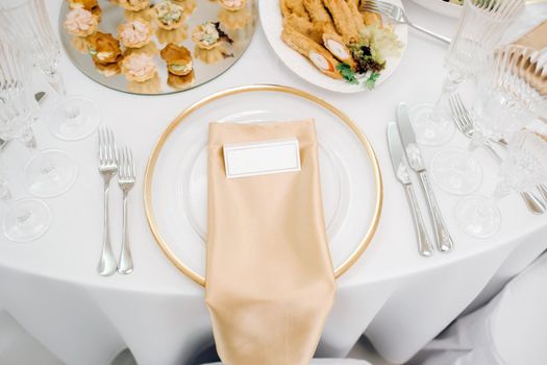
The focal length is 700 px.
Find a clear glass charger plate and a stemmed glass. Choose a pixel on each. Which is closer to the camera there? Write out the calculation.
Clear glass charger plate: pixel (258, 106), depth ≈ 104.4 cm
Stemmed glass: pixel (508, 94), depth ≈ 93.9 cm
Compare the depths: 93.9 < 104.4
Closer to the camera: stemmed glass
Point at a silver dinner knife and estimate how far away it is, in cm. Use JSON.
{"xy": [423, 176], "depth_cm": 99.5}
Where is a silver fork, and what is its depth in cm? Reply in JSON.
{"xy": [106, 176], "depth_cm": 97.8}
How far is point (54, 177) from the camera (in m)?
0.983
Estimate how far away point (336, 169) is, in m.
0.997
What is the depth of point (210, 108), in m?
1.038
